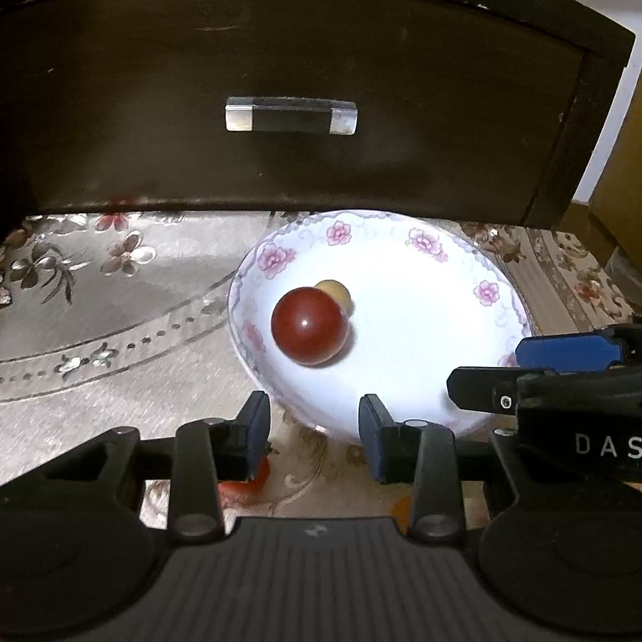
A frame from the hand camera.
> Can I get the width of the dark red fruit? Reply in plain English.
The physical width of the dark red fruit comes out to 4.2 cm.
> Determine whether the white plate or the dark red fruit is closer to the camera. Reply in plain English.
From the camera's viewpoint, the closer of the white plate and the dark red fruit is the dark red fruit.
